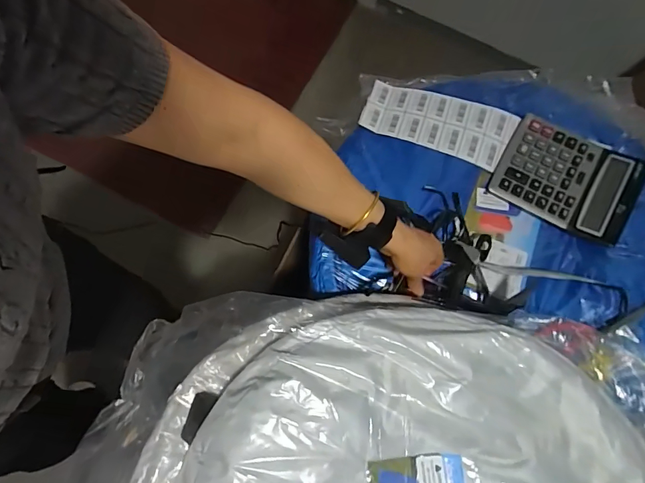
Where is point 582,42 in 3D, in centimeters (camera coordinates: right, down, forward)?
(84.6, -64.8, 132.0)

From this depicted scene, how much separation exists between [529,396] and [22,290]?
0.505 meters

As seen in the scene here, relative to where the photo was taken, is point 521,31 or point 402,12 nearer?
point 521,31

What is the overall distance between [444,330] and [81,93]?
42.9cm

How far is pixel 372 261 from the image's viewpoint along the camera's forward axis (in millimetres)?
579

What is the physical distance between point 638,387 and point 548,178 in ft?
0.982

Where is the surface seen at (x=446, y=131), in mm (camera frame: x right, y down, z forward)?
(191, -172, 618)

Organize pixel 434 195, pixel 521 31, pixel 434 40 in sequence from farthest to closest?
pixel 434 40 → pixel 521 31 → pixel 434 195

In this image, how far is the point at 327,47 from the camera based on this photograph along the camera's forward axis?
172.4cm

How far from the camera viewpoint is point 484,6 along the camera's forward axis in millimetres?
1292

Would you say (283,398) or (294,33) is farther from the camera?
(294,33)

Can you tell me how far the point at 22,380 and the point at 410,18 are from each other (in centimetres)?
171.3

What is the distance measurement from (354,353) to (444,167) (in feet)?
1.038

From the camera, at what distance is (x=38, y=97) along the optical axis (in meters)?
0.194

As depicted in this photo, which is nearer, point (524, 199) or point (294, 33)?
point (524, 199)

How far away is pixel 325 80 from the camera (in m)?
1.652

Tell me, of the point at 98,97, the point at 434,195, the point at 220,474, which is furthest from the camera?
the point at 434,195

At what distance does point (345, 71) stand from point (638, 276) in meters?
1.360

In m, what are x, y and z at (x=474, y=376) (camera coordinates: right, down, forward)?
(0.173, 0.155, 0.458)

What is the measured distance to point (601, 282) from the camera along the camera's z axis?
1.833 feet

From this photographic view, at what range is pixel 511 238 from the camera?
60.0 centimetres

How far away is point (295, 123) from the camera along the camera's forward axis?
1.150 feet

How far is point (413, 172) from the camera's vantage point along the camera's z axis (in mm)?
601
